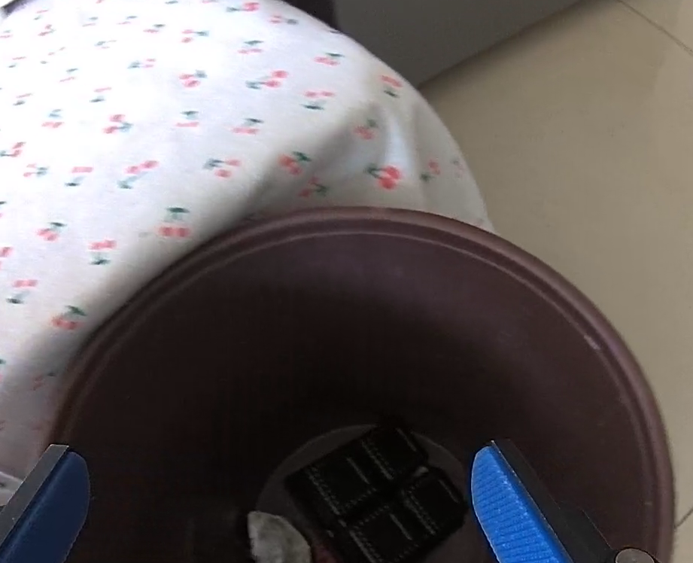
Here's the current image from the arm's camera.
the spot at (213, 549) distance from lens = 29.8 centimeters
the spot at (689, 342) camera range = 42.8 centimeters
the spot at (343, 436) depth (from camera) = 37.1 centimeters
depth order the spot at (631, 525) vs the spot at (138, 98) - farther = the spot at (138, 98)
